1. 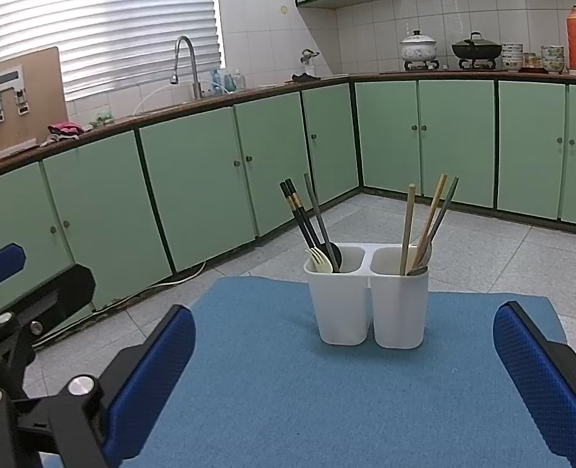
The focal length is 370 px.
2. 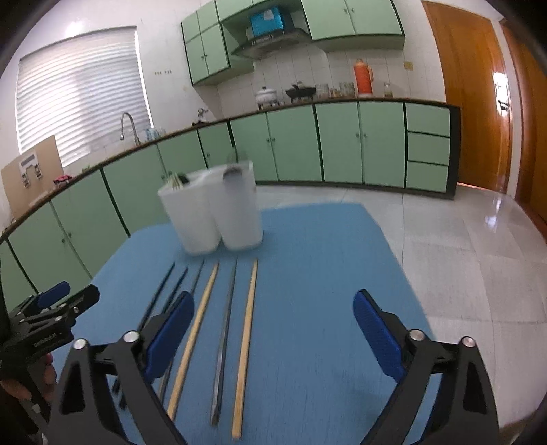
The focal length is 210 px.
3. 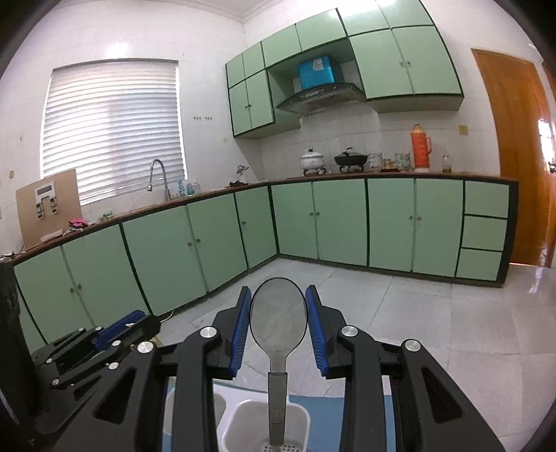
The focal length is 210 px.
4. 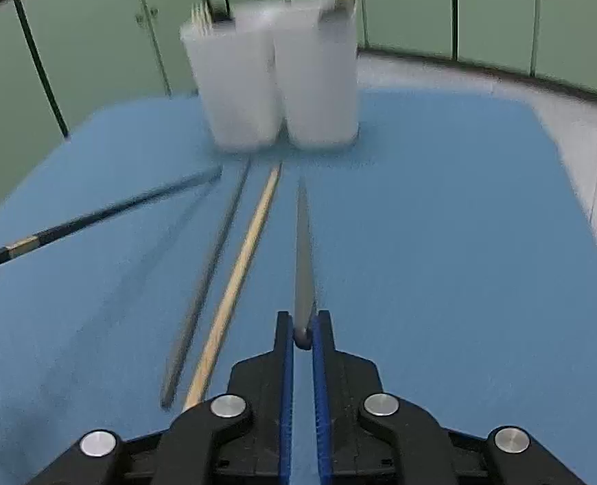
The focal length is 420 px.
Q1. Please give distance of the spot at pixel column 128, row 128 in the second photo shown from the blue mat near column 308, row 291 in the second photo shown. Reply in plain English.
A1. From the spot at pixel column 128, row 128 in the second photo shown to the blue mat near column 308, row 291 in the second photo shown it is 2.18 metres.

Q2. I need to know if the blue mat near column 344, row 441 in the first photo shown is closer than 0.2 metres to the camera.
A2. No.

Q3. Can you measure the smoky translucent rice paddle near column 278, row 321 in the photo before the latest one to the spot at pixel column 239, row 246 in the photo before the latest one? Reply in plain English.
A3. Measured in 3D, the distance from the smoky translucent rice paddle near column 278, row 321 in the photo before the latest one to the spot at pixel column 239, row 246 in the photo before the latest one is 1.72 metres.

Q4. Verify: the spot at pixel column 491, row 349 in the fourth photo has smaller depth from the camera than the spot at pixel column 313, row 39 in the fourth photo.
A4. Yes.

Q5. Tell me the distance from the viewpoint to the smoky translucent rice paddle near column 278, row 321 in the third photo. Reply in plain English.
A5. The estimated depth of the smoky translucent rice paddle near column 278, row 321 in the third photo from the camera is 0.11 metres.

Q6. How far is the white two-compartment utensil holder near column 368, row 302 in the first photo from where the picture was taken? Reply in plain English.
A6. Looking through the camera, the white two-compartment utensil holder near column 368, row 302 in the first photo is about 0.47 metres away.

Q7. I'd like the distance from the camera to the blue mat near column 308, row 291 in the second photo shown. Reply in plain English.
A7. The scene depth at the blue mat near column 308, row 291 in the second photo shown is 0.24 metres.

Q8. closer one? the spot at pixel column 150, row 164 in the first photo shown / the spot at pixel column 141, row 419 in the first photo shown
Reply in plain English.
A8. Between the spot at pixel column 150, row 164 in the first photo shown and the spot at pixel column 141, row 419 in the first photo shown, the lens is nearest to the spot at pixel column 141, row 419 in the first photo shown.

